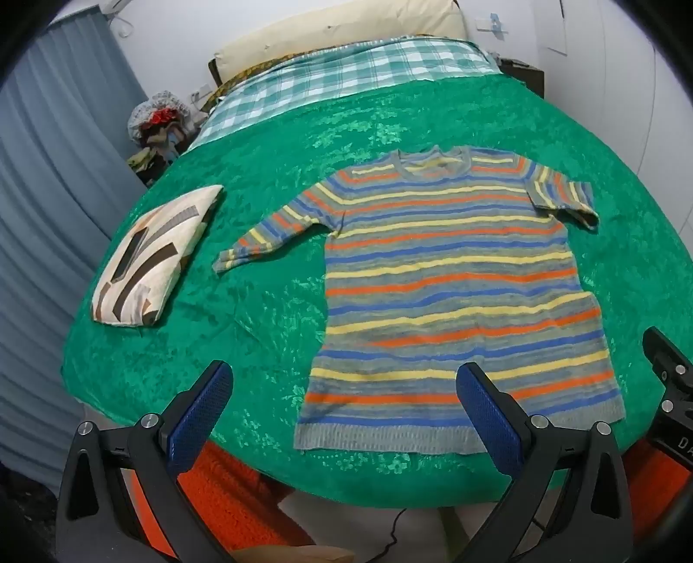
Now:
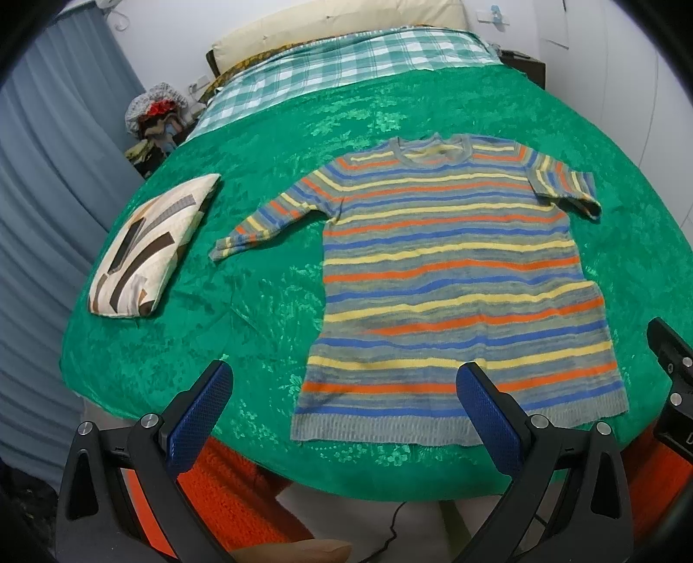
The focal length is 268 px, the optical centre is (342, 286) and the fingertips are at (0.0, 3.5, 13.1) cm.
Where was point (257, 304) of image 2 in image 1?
[260, 316]
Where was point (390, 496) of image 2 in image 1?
[390, 503]
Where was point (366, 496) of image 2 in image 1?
[366, 503]
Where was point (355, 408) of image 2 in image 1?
[356, 418]
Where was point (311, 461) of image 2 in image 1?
[313, 469]
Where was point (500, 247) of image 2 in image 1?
[499, 259]
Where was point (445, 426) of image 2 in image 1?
[444, 436]
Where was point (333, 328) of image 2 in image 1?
[335, 340]
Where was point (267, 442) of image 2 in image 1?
[270, 451]
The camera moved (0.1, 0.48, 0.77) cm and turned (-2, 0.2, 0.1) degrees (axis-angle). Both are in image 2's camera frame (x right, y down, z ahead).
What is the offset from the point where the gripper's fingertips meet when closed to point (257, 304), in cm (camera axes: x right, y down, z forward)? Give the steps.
Same point in image 1: (260, 316)
Lens distortion: small
With the camera's turn undone = (260, 316) rotated by (2, -0.2, -0.1) degrees = (259, 307)
Disparity in y = 307 - 304 = 3 px, too small to triangulate
Estimated depth ≈ 33.9 cm
Right of the camera ≈ -11.2 cm
Down from the camera ≈ 2.5 cm
Offset = (right, down, depth) - fingertips = (-11.2, 2.5, 33.9) - (0.0, 3.5, 13.1) = (-11.2, -1.0, 20.8) cm
Is that point where the fingertips would close? no
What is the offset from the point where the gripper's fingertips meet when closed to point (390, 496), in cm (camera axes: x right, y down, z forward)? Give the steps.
Same point in image 1: (390, 503)
Lens distortion: too large to triangulate
Estimated depth ≈ 18.5 cm
Right of the camera ≈ 4.4 cm
Down from the camera ≈ 19.2 cm
Offset = (right, down, depth) - fingertips = (4.4, 19.2, 18.5) - (0.0, 3.5, 13.1) = (4.4, 15.7, 5.4) cm
Is that point where the fingertips would close? no
